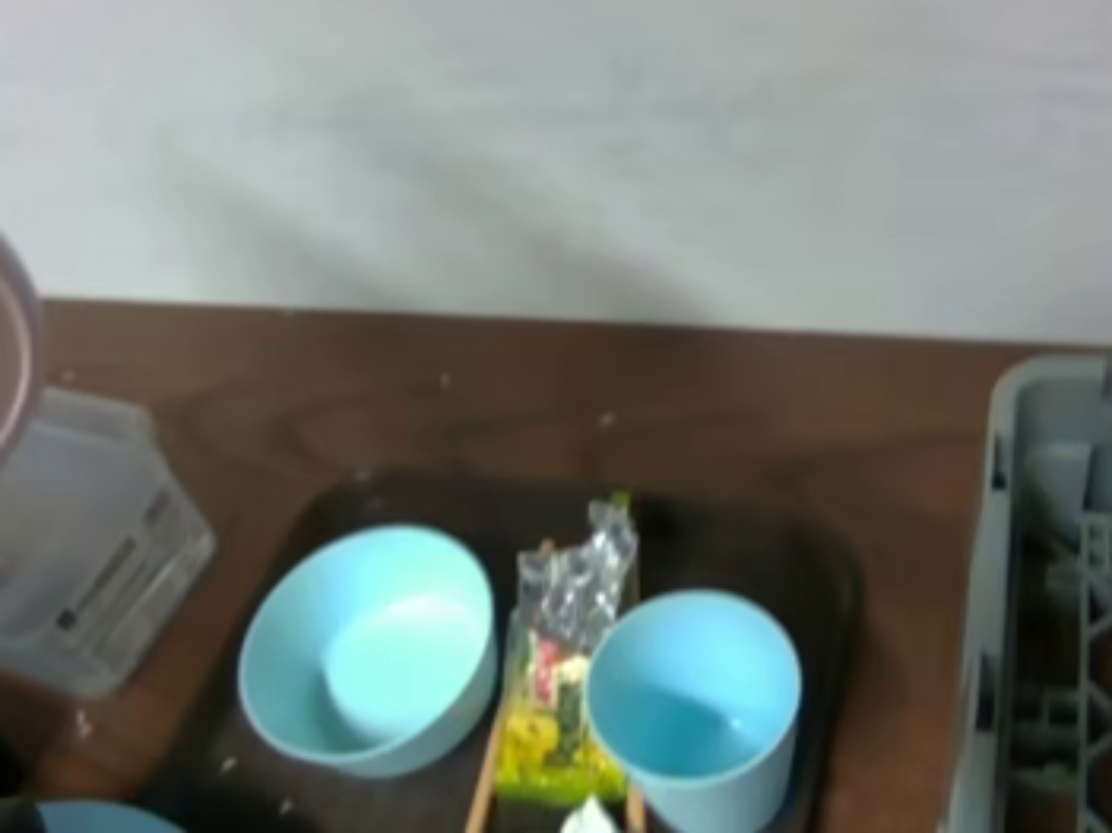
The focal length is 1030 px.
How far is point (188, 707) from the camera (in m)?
0.520
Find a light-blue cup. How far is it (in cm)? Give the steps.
Location: (695, 685)
Edges: (677, 832), (705, 592)
Span in pixels = √((705 − 677)² + (832 − 592)²) = 242 px
Actual span ≈ 9.0 cm
Distance from the camera = focal length × actual span ÷ span in pixels = 1030 × 9.0 ÷ 242 = 38.3 cm
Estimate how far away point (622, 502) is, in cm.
46.6
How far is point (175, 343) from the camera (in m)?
0.728
